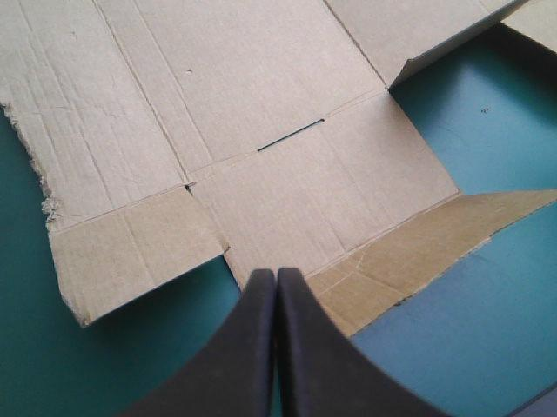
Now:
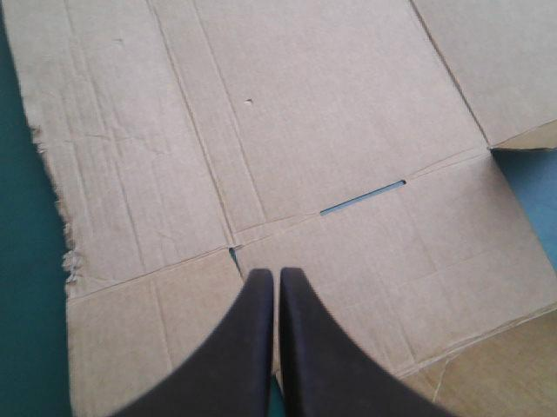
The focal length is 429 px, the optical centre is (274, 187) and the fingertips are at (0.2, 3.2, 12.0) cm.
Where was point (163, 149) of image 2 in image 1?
[119, 114]
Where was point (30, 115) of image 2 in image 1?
[0, 96]
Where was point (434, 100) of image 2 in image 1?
[340, 56]
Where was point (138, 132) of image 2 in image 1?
[96, 102]
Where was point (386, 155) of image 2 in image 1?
[306, 101]
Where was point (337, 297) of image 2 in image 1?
[277, 211]
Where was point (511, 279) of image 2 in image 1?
[414, 182]
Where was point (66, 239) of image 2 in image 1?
[43, 189]
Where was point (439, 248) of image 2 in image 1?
[355, 166]
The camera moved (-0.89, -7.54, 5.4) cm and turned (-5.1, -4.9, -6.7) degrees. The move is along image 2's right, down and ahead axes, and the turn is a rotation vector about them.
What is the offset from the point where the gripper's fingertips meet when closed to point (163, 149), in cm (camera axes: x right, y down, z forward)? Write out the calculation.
In image 1: (119, 114)
Lens distortion: small
Without the rotation = (119, 114) rotated by (5.1, 4.9, 6.7) degrees = (168, 61)
Parallax in y = 61 − 149 = -88 px
Pixels from centre = 61 − 187 = -126 px
Depth = (focal length × move down − pixels from centre × move ahead) / parallax = (429 × (-7.54) − (-126) × 5.4) / (-88) = (-3234.66 − (-680.4)) / (-88) = -2554.26 / (-88) = 29.0 cm
Right of the camera = (x − centre x) × depth / focal length = (163 − 274) × 29.0 / 429 = -7.5 cm
Down from the camera = (y − centre y) × depth / focal length = (149 − 187) × 29.0 / 429 = -2.6 cm
From the fingertips = (right, down, depth) − fingertips = (-7.5, -2.6, 29.0) − (0.2, 3.2, 12.0) = (-7.7, -5.8, 17.0) cm
If I closed now, would that point be between the fingertips? no
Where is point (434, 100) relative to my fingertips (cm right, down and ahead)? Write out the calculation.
In image 1: (340, 56)
Lens distortion: small
Without the rotation = (340, 56) rotated by (5.1, 4.9, 6.7) degrees = (399, 21)
Parallax in y = 21 − 100 = -79 px
Pixels from centre = 21 − 187 = -166 px
Depth = (focal length × move down − pixels from centre × move ahead) / parallax = (429 × (-7.54) − (-166) × 5.4) / (-79) = (-3234.66 − (-896.4)) / (-79) = -2338.26 / (-79) = 29.6 cm
Right of the camera = (x − centre x) × depth / focal length = (434 − 274) × 29.6 / 429 = 11.0 cm
Down from the camera = (y − centre y) × depth / focal length = (100 − 187) × 29.6 / 429 = -6.0 cm
From the fingertips = (right, down, depth) − fingertips = (11.0, -6.0, 29.6) − (0.2, 3.2, 12.0) = (10.8, -9.2, 17.6) cm
If I closed now, would that point be between the fingertips? no
